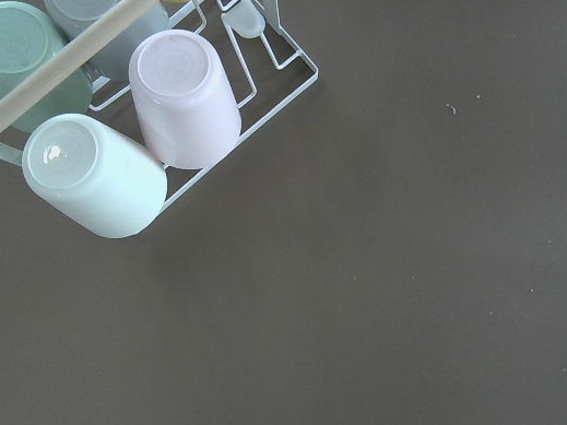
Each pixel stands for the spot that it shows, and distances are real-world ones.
distance between point (462, 140) and point (401, 384): 224 millimeters.
depth of point (462, 140): 460 millimeters.
depth at point (401, 384): 444 millimeters.
point (283, 357) distance to camera: 448 millimeters.
point (13, 373) observed depth: 454 millimeters.
camera-to-point (410, 263) distance: 452 millimeters.
point (13, 373) to point (312, 125) straight line: 348 millimeters.
